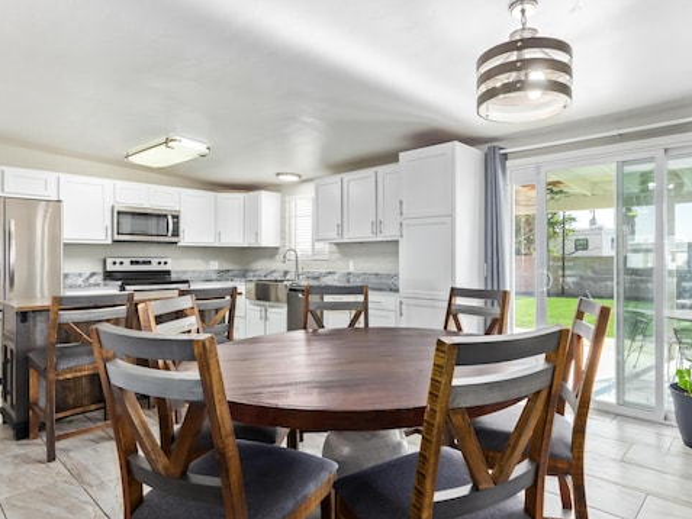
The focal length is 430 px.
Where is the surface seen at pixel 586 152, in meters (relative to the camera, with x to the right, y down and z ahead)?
(1.96, -0.87, 3.26)

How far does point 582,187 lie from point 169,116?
344 cm

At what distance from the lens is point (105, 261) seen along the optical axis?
5.36 meters

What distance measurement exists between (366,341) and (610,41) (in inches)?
77.8

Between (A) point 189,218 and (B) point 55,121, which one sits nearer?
(B) point 55,121

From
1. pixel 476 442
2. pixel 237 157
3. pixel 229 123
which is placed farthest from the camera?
pixel 237 157

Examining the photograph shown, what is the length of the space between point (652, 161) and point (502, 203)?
1157 mm

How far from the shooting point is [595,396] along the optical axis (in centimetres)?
331

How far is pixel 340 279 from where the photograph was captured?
534 centimetres

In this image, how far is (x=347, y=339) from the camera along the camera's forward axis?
85.1 inches

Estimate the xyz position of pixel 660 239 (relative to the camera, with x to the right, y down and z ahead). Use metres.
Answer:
(2.37, -0.15, 2.96)

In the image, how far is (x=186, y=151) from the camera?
4.32 meters

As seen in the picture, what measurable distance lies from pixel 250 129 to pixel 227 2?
6.17ft

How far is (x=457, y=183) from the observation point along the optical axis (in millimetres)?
3519

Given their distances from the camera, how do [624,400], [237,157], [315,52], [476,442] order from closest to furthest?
[476,442]
[315,52]
[624,400]
[237,157]

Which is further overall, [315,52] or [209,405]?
[315,52]

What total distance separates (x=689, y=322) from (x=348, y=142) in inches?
127

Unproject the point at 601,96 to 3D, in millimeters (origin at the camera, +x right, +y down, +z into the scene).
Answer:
(1752, -1120, 2748)

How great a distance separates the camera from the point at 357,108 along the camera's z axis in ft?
10.5

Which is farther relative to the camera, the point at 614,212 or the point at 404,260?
the point at 404,260

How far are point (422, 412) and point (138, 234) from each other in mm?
4971

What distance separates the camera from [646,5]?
1.75 meters

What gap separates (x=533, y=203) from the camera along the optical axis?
12.0 feet
